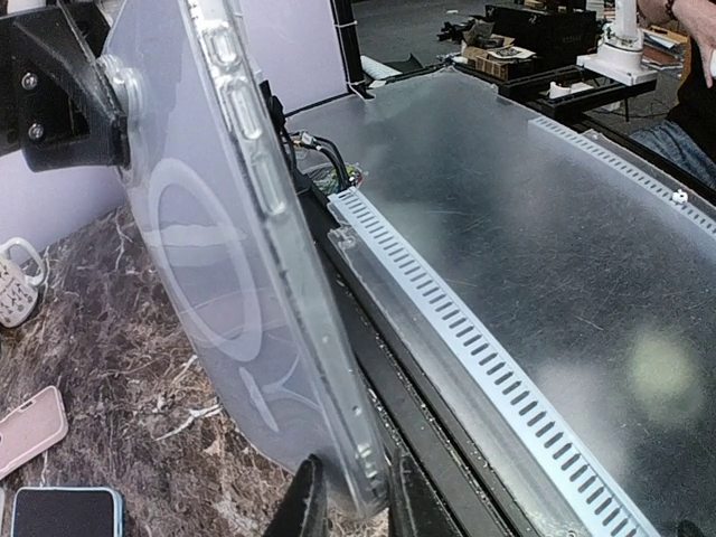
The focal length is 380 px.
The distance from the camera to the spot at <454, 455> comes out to 25.1 cm.
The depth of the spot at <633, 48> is 56.2 cm.
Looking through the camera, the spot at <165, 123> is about 7.6 cm away.
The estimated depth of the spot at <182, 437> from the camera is 29.1 cm.
